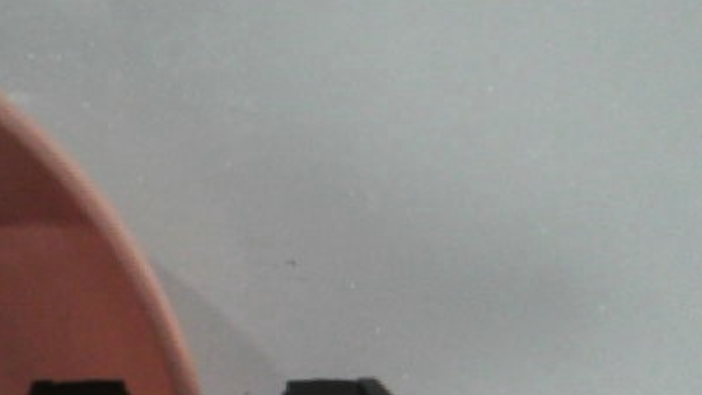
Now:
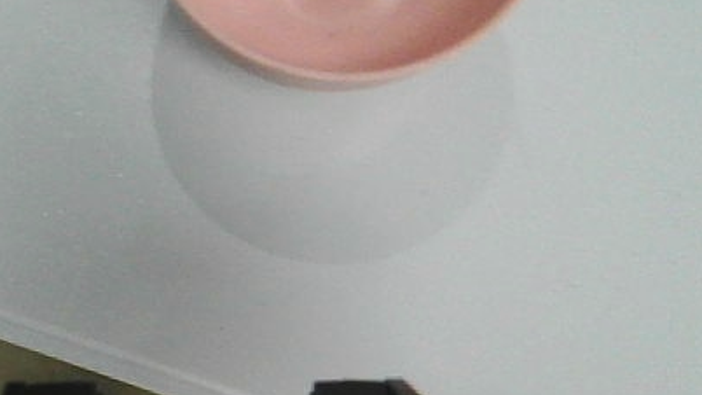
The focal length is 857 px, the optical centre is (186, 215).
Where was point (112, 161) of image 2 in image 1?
out of view
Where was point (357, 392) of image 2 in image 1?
on the gripper
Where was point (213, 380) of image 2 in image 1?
out of view
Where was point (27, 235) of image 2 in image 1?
out of view
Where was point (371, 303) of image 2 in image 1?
out of view
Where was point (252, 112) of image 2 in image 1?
out of view
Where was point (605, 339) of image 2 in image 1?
out of view
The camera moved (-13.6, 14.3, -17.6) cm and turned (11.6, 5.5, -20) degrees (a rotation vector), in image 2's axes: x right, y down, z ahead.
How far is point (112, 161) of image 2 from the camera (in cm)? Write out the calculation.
Same point in image 1: out of view, so can't triangulate
Depth ≈ 32.0 cm
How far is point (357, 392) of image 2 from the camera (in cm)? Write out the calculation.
Same point in image 1: it moves with the camera, so can't triangulate
Depth ≈ 11.0 cm
